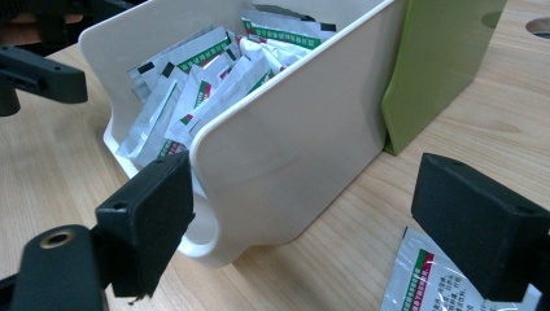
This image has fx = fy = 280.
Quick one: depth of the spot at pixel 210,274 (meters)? Roughly 0.169m from the viewpoint.
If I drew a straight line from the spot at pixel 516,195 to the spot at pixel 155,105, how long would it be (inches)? That's roughly 6.7in.
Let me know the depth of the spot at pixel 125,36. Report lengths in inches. Depth: 6.7in.
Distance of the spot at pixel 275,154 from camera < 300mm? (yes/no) yes
